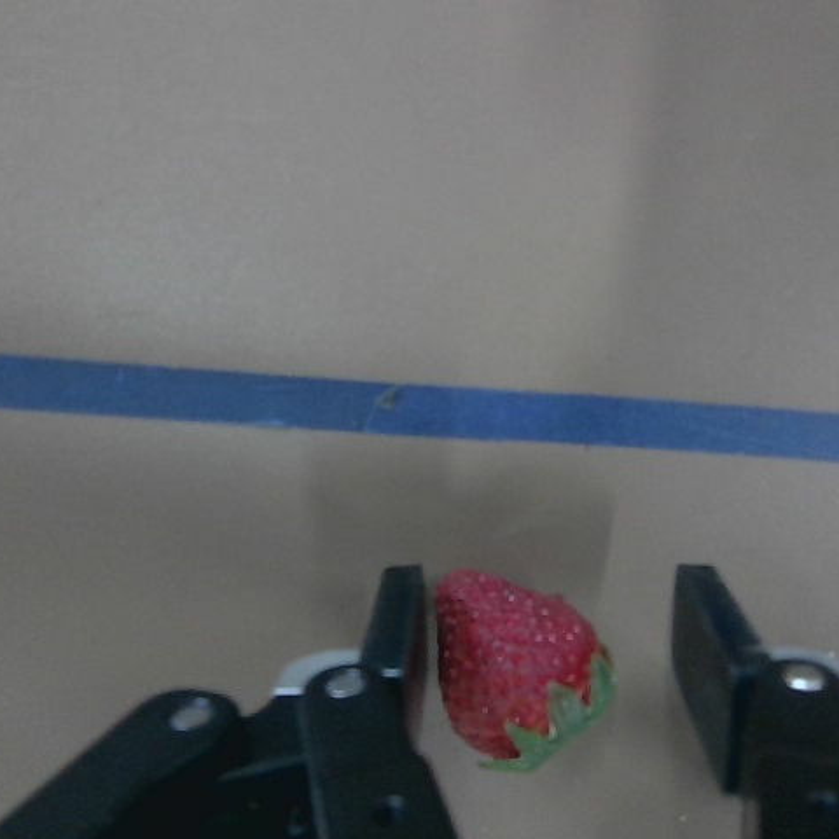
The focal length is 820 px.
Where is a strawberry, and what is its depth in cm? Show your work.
Location: (526, 682)
Endpoints: (521, 588), (530, 768)
Apparent size = sqrt((530 - 521)^2 + (768 - 588)^2) = 180 px
Actual size: about 3.0 cm
Depth = focal length * actual size / apparent size = 820 * 3.0 / 180 = 13.7 cm
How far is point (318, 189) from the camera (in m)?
0.135
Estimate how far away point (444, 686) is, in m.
0.145
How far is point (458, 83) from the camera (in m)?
0.132
